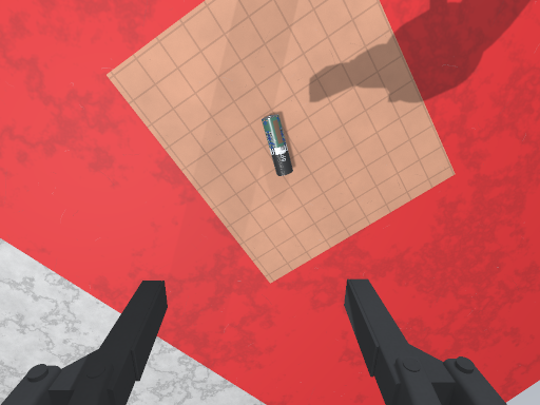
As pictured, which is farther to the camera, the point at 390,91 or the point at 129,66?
the point at 390,91

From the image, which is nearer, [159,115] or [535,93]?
[159,115]

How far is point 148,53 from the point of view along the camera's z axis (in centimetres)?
36.1

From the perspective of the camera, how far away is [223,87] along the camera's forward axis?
0.380 meters

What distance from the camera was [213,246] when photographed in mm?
453

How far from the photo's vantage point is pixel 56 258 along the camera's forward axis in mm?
442

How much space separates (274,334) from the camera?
0.517 metres

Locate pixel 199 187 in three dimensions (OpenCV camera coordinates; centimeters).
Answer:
(-8.8, -1.9, 42.0)

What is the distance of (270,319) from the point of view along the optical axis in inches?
19.89

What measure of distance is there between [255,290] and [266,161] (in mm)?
192

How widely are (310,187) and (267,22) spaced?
196 millimetres

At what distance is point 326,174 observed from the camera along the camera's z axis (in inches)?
16.82

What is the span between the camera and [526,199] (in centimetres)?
46.5

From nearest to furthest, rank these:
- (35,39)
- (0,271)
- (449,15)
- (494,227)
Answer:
(35,39) → (449,15) → (494,227) → (0,271)

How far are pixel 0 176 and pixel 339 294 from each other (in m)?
0.468

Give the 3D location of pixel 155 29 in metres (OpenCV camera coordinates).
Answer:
(-0.122, -0.184, 0.355)

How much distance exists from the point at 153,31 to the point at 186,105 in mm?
82
